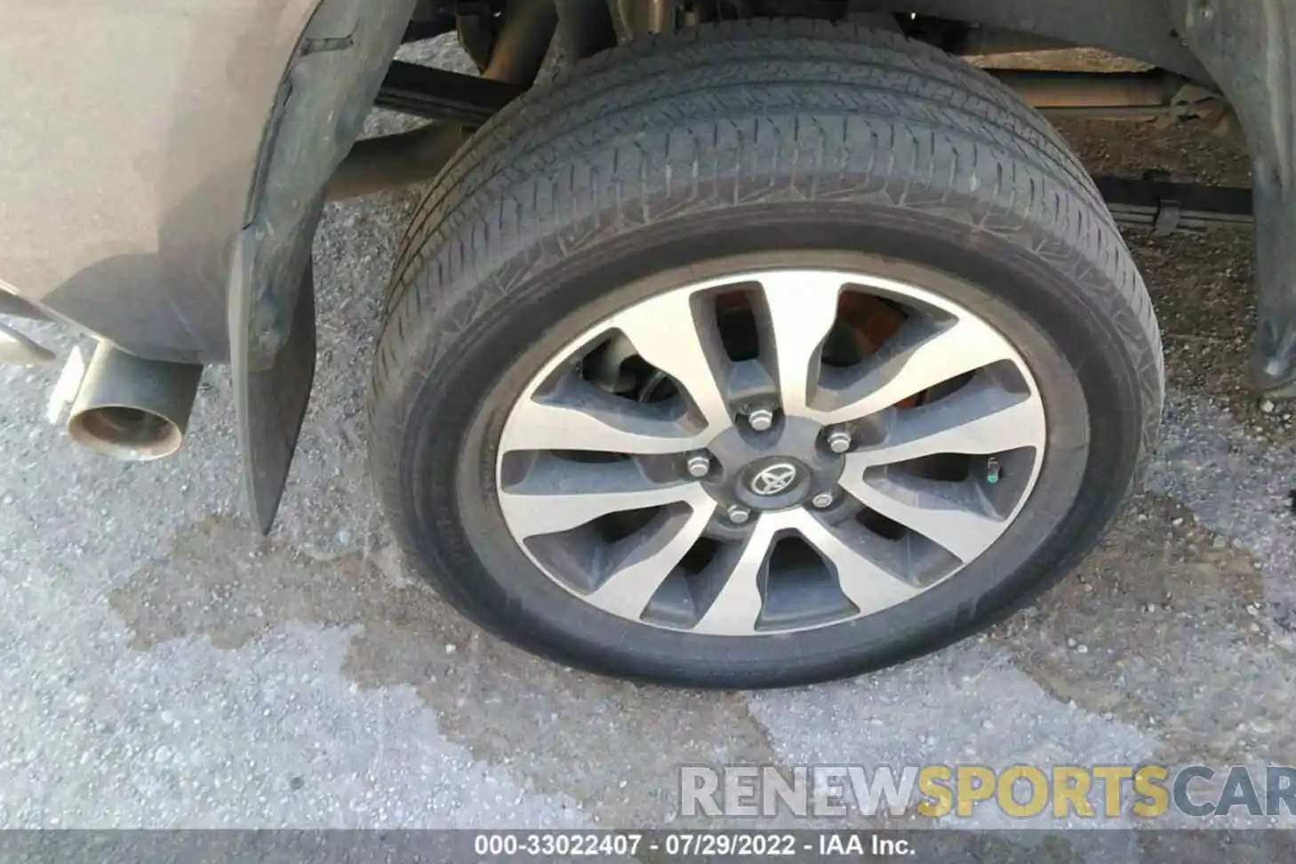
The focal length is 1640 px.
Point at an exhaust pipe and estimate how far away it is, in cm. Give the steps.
Pixel: (132, 405)
Endpoints: (69, 416), (197, 390)
Apparent size = √((197 - 69)² + (416 - 390)²) = 131 px
True size ≈ 13.6 cm
Depth = focal length · true size / apparent size = 1640 · 13.6 / 131 = 170.3 cm
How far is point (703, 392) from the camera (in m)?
1.647
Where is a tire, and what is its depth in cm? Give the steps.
Pixel: (746, 260)
Endpoints: (370, 411), (1148, 308)
Apparent size = √((1148 - 370)² + (411 - 308)²) = 785 px
True size ≈ 77.4 cm
Depth = focal length · true size / apparent size = 1640 · 77.4 / 785 = 161.7 cm
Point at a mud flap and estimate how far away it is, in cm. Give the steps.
Pixel: (271, 390)
Endpoints: (244, 233), (268, 533)
Apparent size = √((268 - 244)² + (533 - 233)²) = 301 px
True size ≈ 31.1 cm
Depth = focal length · true size / apparent size = 1640 · 31.1 / 301 = 169.4 cm
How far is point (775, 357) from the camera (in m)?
1.635
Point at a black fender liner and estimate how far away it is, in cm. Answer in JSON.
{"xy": [300, 196], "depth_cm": 154.4}
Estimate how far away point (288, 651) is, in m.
2.011
